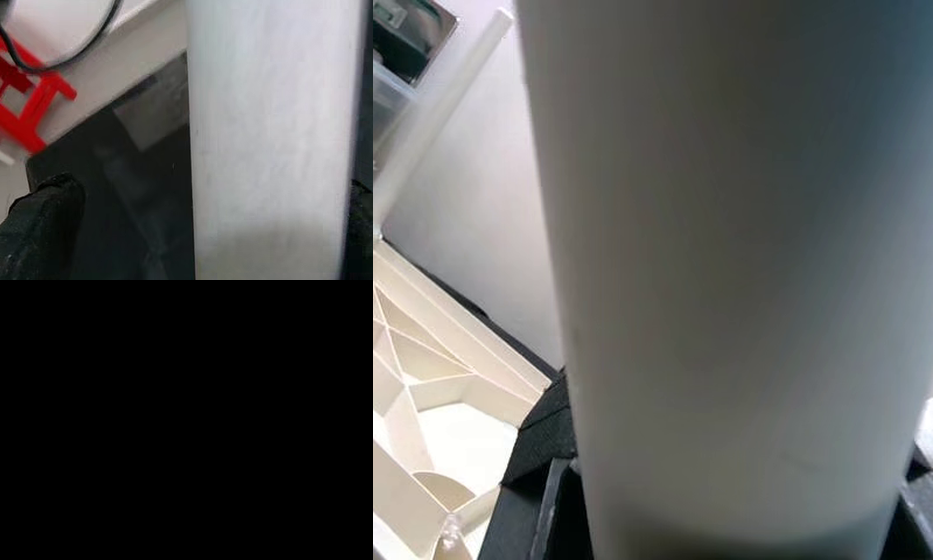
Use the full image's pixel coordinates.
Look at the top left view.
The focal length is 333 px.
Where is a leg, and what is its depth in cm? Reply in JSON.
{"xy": [271, 163], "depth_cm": 6.2}
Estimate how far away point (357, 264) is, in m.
0.07
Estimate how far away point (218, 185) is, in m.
0.07
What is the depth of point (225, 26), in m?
0.06
